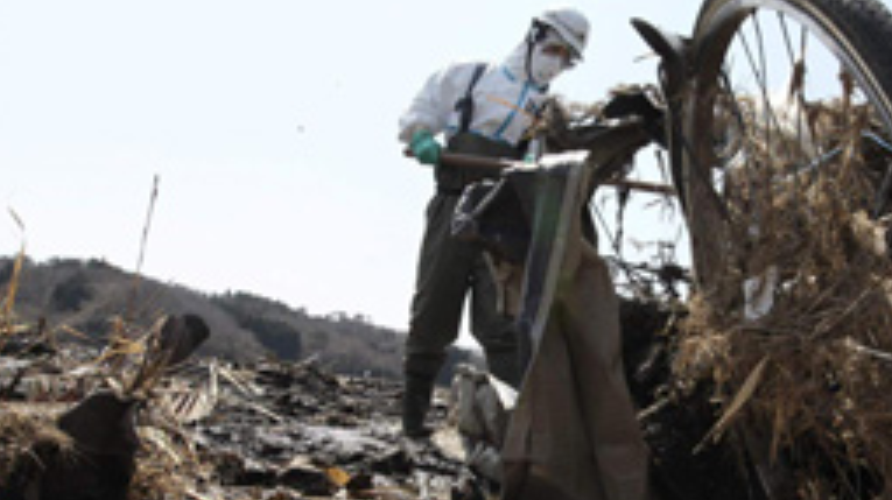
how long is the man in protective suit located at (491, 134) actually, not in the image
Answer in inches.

about 63 in

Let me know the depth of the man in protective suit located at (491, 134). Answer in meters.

about 4.06 m

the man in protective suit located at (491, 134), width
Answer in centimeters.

about 43 cm

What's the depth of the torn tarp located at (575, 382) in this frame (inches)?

about 99 in

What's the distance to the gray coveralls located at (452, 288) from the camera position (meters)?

about 3.93 m

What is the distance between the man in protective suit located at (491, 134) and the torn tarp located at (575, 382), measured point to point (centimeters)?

about 183 cm

